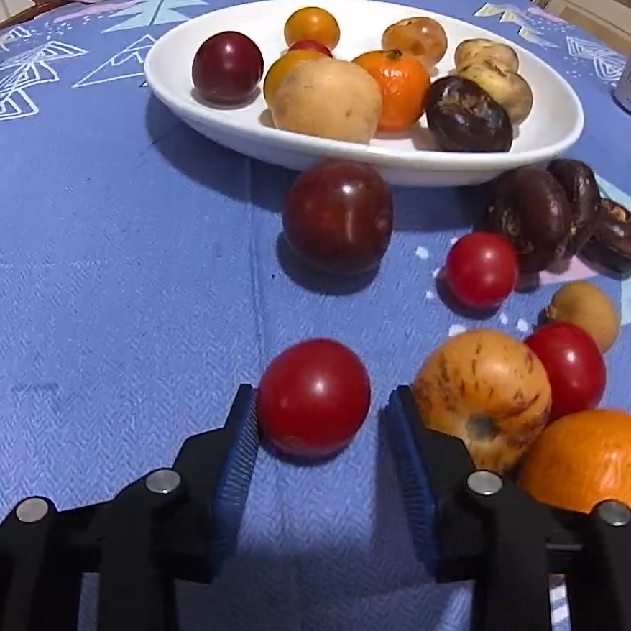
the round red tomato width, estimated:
2.9 cm
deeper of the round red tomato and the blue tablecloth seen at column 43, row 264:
The blue tablecloth
